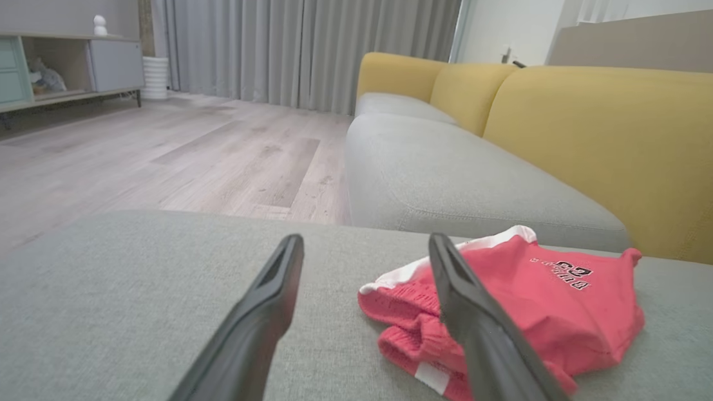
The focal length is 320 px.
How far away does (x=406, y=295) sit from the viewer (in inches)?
8.33

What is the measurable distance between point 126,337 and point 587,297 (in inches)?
14.78

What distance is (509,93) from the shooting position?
4.550 feet

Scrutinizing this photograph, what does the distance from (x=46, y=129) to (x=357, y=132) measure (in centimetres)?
177.1

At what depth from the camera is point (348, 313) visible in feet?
0.792

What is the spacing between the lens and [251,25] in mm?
3206

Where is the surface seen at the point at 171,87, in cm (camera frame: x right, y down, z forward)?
(-194.2, -119.2, 338.8)

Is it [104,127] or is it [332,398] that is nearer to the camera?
[332,398]

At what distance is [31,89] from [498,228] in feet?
7.945

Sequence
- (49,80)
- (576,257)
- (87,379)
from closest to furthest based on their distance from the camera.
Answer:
(87,379)
(576,257)
(49,80)

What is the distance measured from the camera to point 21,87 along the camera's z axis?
1.521 m

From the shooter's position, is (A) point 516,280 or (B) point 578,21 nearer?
(A) point 516,280

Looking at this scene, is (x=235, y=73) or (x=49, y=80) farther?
(x=235, y=73)

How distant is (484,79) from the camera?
5.384ft

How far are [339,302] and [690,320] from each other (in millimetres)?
346

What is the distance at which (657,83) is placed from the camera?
0.721 m

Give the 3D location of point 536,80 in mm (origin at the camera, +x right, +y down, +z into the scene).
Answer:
(701, -470, 1226)

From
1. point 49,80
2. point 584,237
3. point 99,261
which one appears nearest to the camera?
point 99,261

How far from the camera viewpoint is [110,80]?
2.094 m

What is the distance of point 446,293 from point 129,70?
2.858 meters

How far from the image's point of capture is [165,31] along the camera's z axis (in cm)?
318.1

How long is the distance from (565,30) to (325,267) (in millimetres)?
1871

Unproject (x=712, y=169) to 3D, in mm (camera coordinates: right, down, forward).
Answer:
(673, -61, 553)
